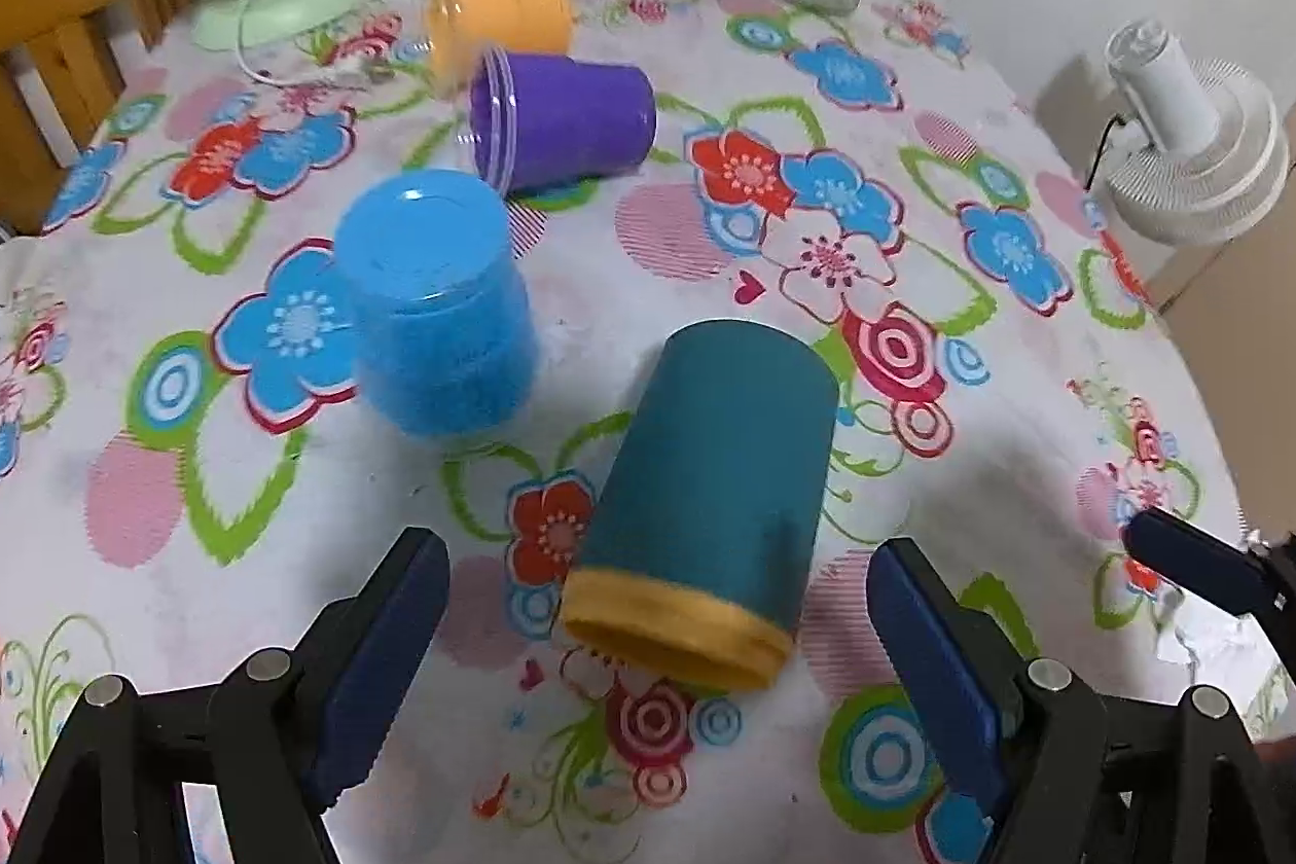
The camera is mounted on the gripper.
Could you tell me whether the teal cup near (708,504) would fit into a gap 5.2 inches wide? Yes.
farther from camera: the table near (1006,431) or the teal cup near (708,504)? The table.
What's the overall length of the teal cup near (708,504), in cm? About 11.2 centimeters.
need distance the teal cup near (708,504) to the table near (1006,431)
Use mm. About 172 millimeters.
